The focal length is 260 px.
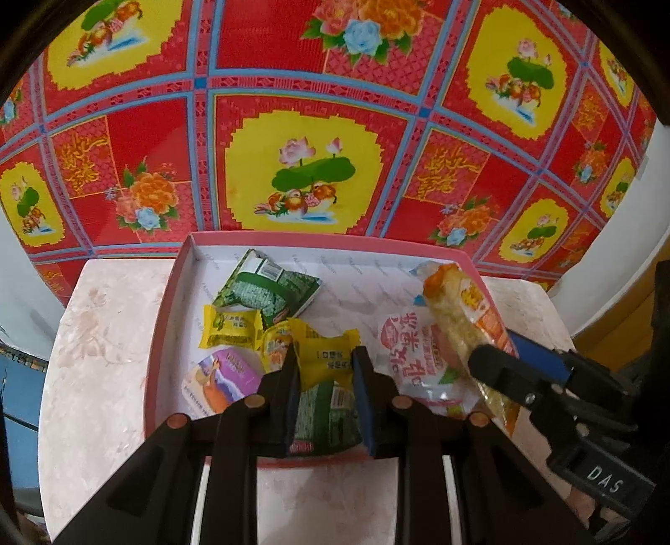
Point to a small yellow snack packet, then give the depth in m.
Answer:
(327, 361), 0.111 m

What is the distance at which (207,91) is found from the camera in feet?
0.366

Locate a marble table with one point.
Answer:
(96, 377)

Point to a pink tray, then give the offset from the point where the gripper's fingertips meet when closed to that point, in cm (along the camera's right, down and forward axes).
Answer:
(168,319), offset (-11.0, -1.1, 2.5)

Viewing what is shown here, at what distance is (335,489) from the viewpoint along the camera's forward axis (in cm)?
12.8

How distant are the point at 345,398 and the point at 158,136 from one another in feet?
0.679

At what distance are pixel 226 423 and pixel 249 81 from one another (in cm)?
17.2

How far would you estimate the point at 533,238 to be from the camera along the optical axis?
0.812 ft

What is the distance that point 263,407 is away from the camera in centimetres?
7.7

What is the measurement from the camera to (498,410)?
107 millimetres

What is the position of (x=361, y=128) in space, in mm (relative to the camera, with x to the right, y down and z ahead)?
(25, -107, 149)

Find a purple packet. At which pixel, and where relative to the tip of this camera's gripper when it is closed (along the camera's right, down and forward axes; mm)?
(218, 377), offset (-66, 23, 12)

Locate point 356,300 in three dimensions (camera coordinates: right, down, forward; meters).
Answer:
(0.028, 0.013, 0.224)

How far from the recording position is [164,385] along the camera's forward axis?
0.136m

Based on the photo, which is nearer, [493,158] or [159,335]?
[159,335]

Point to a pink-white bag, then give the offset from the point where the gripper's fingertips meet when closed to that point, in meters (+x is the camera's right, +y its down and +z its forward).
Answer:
(411, 356), offset (0.060, 0.015, 0.036)

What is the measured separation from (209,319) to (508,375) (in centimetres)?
18.6

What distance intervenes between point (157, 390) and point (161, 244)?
13.8cm

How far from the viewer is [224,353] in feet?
0.505

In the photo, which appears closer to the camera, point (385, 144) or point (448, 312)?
point (448, 312)

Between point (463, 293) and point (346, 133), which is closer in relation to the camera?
point (463, 293)

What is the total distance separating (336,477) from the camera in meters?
0.133
